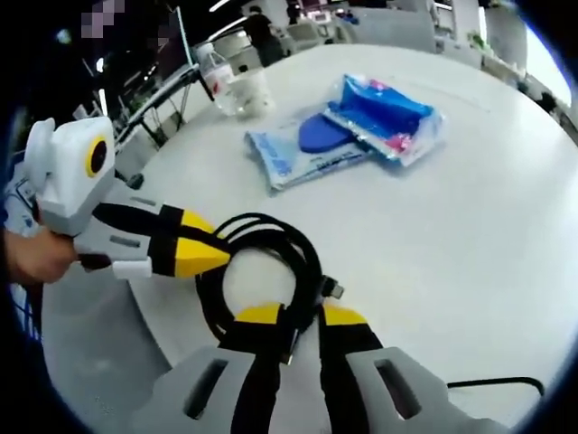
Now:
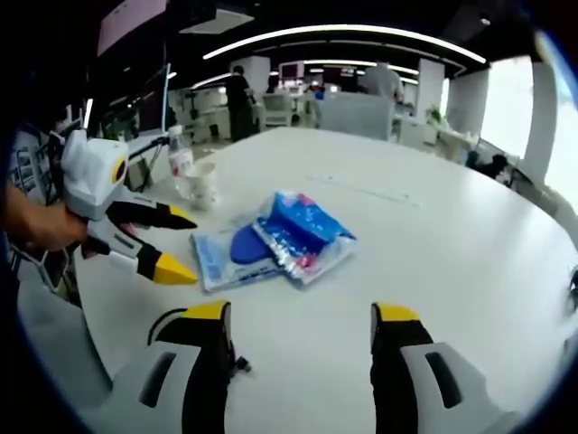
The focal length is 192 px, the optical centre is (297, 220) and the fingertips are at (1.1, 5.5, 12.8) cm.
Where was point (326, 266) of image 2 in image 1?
[424, 148]
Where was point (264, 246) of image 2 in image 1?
[342, 131]
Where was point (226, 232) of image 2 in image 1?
[289, 126]
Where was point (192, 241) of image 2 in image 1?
[249, 140]
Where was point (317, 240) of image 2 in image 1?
[409, 115]
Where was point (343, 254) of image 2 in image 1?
[438, 137]
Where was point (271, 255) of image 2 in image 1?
[353, 139]
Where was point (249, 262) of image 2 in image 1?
[326, 150]
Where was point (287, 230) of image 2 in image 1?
[367, 113]
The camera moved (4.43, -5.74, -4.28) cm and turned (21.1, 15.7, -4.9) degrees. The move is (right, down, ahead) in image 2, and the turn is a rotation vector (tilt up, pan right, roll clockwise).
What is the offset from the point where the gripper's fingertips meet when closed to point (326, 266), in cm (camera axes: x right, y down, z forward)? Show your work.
In image 1: (424, 148)
Lens distortion: too large to triangulate
Depth ≈ 23.3 cm
Right of the camera = (x − centre x) × depth / focal length = (326 − 297) × 23.3 / 192 = 3.5 cm
Down from the camera = (y − centre y) × depth / focal length = (266 − 220) × 23.3 / 192 = 5.6 cm
From the fingertips = (right, down, depth) − fingertips = (3.5, 5.6, 23.3) − (1.1, 5.5, 12.8) = (2.4, 0.1, 10.5) cm
Would closing now pinch that exact spot? no
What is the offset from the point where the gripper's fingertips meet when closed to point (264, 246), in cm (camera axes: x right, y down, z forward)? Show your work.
In image 1: (342, 131)
Lens distortion: too large to triangulate
Depth ≈ 27.3 cm
Right of the camera = (x − centre x) × depth / focal length = (264 − 297) × 27.3 / 192 = -4.7 cm
Down from the camera = (y − centre y) × depth / focal length = (246 − 220) × 27.3 / 192 = 3.7 cm
From the fingertips = (right, down, depth) − fingertips = (-4.7, 3.7, 27.3) − (1.1, 5.5, 12.8) = (-5.8, -1.8, 14.5) cm
Would closing now pinch that exact spot? no
